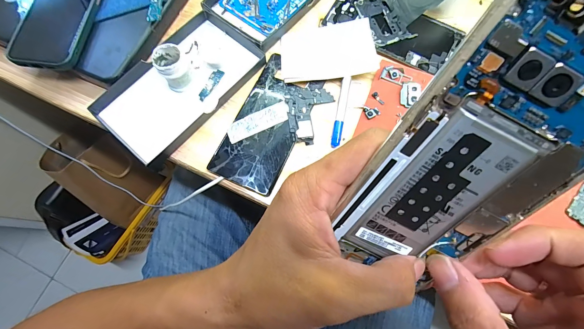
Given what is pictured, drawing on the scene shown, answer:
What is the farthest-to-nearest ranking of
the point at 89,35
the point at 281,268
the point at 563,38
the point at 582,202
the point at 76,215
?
the point at 76,215 → the point at 89,35 → the point at 582,202 → the point at 281,268 → the point at 563,38

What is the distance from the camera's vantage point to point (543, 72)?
0.291 feet

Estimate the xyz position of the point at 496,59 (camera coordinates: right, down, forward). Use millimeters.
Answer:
(68, -35, 89)

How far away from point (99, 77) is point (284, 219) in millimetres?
290

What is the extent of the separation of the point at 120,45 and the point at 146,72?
38mm

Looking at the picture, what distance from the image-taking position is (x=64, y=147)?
704mm

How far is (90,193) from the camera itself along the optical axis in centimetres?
70.8

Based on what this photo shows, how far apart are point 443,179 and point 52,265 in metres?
1.559

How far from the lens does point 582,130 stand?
0.318 ft

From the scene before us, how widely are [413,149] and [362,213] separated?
4.2cm

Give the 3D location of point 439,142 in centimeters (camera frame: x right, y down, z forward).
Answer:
(5.9, -0.9, 10.8)

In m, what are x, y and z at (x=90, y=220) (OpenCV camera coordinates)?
(-0.634, 0.174, 0.845)

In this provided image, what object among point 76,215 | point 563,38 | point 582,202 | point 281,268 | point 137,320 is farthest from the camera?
point 76,215

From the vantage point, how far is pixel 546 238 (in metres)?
0.122

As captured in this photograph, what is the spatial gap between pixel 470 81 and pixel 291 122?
0.200 m

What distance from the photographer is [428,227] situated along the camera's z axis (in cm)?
13.2

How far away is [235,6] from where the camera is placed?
1.091 feet

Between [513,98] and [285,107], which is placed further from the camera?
[285,107]

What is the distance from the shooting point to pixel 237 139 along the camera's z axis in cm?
28.2

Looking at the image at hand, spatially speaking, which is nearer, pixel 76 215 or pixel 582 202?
pixel 582 202

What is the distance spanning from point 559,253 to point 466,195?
5.1 cm

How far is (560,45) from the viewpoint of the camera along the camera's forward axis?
8.5 cm
